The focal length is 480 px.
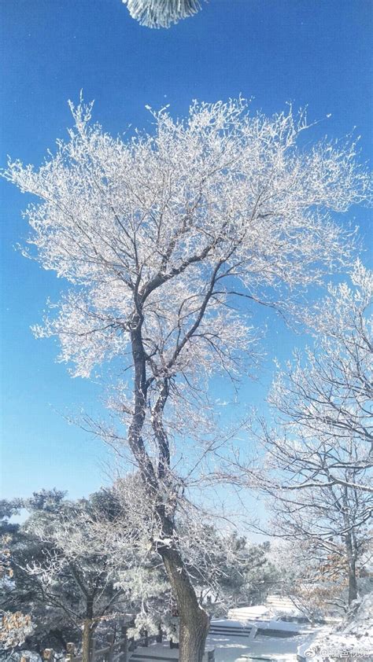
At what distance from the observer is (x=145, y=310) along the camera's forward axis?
6520 mm

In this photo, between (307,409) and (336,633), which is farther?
(307,409)

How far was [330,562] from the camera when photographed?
8758 mm

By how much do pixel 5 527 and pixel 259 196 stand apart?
921cm

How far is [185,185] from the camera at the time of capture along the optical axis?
18.6 ft

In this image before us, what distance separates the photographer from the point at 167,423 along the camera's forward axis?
5434mm

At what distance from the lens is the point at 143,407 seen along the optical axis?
5438 mm

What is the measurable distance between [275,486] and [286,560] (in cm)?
503

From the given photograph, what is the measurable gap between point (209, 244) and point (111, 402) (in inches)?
88.3

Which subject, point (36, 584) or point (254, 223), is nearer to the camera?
point (254, 223)

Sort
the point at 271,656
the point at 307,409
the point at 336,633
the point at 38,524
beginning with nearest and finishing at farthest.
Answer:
the point at 336,633, the point at 307,409, the point at 38,524, the point at 271,656

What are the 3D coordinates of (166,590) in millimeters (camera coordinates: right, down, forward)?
(-392, 5060, 9422)

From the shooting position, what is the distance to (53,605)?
10.1 meters

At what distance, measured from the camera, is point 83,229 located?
5.84m

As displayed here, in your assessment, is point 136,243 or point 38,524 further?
point 38,524

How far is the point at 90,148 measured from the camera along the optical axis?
5660 mm

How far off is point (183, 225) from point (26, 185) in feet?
6.53

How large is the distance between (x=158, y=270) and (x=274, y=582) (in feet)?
33.3

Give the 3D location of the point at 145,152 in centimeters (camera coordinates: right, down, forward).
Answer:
(-47, -208, 562)

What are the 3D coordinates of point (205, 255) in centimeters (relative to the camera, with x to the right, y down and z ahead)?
(24, -93, 600)

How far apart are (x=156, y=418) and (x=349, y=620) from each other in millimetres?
3191

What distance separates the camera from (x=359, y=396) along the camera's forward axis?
5.88 m

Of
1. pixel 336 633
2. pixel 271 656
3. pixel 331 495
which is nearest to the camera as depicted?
pixel 336 633
